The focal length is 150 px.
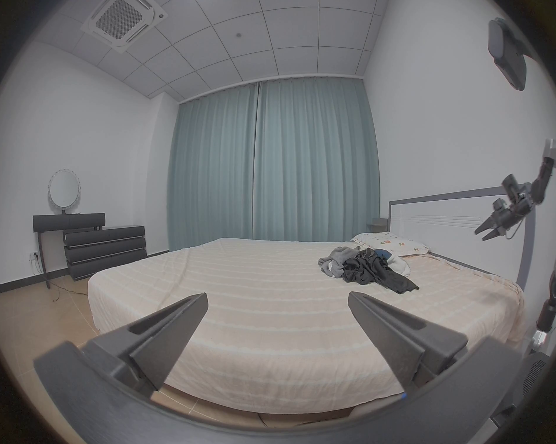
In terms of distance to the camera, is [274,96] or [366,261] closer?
[366,261]

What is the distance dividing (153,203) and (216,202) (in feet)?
3.675

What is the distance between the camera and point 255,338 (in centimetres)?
31.5

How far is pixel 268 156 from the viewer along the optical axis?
1.956 meters

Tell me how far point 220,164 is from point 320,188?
4.804ft

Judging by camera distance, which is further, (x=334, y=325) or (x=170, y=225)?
(x=170, y=225)

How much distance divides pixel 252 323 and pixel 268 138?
214.0 centimetres

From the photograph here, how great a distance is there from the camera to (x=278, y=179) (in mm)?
1950

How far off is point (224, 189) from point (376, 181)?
6.895 feet

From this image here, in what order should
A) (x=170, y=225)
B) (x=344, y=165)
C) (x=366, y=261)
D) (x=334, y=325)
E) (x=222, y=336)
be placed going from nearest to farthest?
(x=222, y=336), (x=334, y=325), (x=366, y=261), (x=344, y=165), (x=170, y=225)

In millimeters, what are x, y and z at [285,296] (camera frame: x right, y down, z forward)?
(27, 274, 523)

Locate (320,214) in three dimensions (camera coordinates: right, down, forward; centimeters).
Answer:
(53.2, -9.5, 188.5)

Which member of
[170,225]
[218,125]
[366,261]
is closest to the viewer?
[366,261]

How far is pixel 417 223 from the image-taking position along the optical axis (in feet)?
3.251

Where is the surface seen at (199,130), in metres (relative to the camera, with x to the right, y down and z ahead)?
(-1.311, -1.545, 2.137)

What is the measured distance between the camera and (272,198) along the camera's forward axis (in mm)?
1972

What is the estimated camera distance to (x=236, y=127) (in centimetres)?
201.8

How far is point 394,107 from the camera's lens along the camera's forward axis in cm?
112.1

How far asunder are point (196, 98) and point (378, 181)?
133.47 inches

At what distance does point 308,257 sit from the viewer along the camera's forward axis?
1.020 m

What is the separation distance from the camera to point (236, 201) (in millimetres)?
2052

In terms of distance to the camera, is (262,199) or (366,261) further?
(262,199)

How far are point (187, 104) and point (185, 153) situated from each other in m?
1.103
